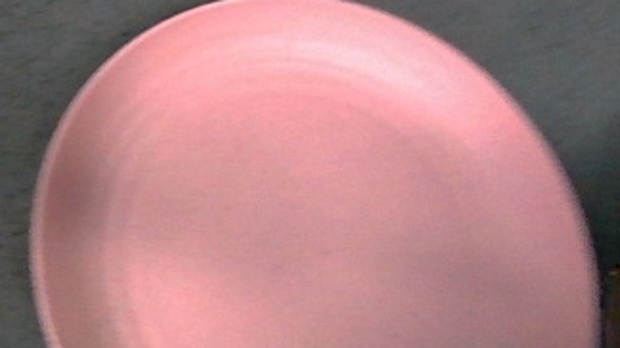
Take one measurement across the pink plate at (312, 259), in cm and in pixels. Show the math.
Physical span ≈ 22.5 cm
Opposite edges: (35, 280), (594, 280)
Span in the image = 594 − 35 = 559 px
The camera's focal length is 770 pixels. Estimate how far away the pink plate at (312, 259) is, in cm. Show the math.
Distance = focal length × physical span ÷ span in the image = 770 × 22.5 ÷ 559 = 31.0 cm
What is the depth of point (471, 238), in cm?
33.6
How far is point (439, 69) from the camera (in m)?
0.358
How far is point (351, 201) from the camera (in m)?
0.340
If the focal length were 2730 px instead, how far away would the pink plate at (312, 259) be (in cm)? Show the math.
Distance = focal length × physical span ÷ span in the image = 2730 × 22.5 ÷ 559 = 109.9 cm
